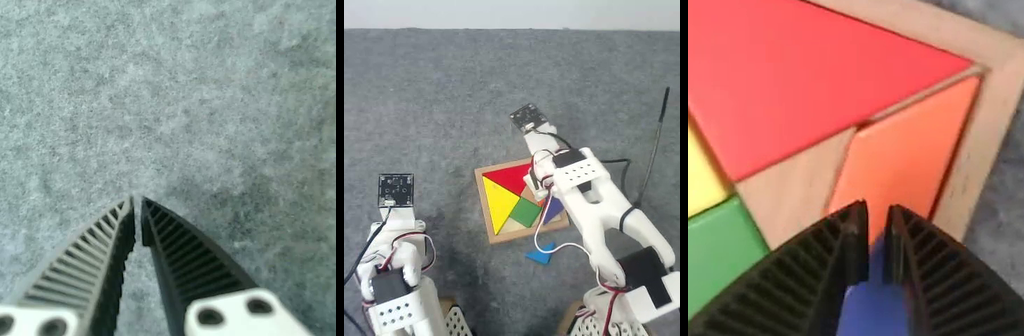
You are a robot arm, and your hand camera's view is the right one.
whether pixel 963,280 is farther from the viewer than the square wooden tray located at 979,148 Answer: no
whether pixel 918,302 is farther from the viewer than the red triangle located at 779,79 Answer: no
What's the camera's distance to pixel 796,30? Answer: 12.6 centimetres
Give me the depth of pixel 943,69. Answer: 12.9 centimetres
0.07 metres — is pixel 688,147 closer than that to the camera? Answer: no
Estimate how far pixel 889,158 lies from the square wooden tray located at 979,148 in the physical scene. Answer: 2.4 centimetres
